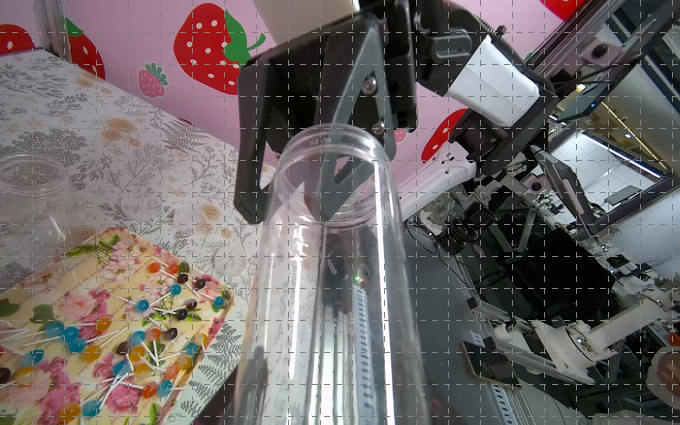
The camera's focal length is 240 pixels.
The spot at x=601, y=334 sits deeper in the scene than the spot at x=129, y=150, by 0.226 m.
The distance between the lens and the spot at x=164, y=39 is 0.543 m.
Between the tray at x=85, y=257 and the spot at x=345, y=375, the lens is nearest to the spot at x=345, y=375.
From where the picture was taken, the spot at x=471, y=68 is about 0.220 m away.
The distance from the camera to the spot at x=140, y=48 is 0.557 m.
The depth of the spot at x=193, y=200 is 0.469 m.
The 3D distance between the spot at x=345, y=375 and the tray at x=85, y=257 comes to 0.427 m.
